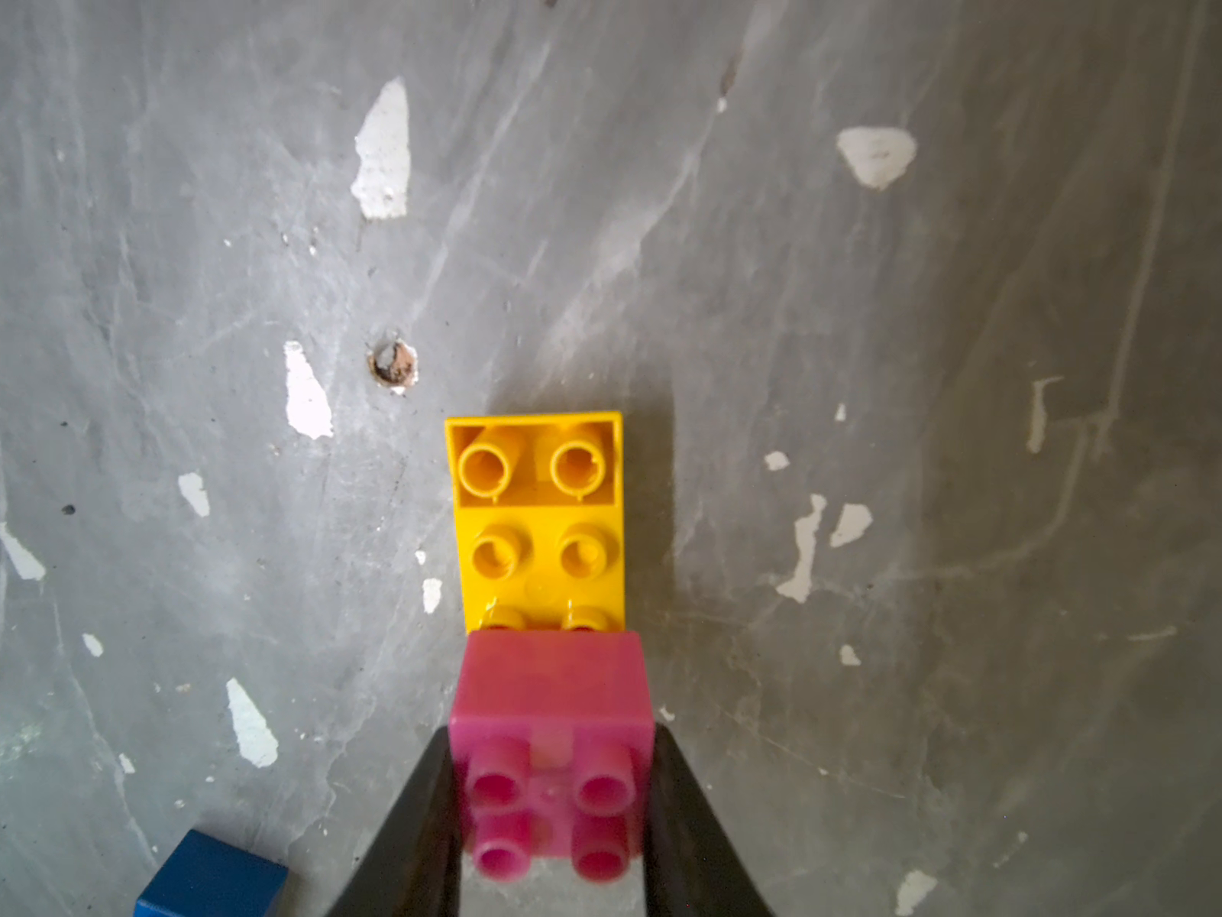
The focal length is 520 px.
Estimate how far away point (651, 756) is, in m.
0.081
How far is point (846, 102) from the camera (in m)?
0.091
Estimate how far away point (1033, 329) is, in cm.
9.7
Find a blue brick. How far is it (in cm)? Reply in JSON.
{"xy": [213, 880], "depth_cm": 14.7}
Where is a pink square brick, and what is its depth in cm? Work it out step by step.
Position in the image: (554, 711)
Endpoints: (452, 754), (650, 756)
Apparent size = √((650 − 452)² + (756 − 754)²) = 198 px
True size ≈ 3.1 cm
Depth = focal length × true size ÷ apparent size = 520 × 3.1 ÷ 198 = 8.1 cm
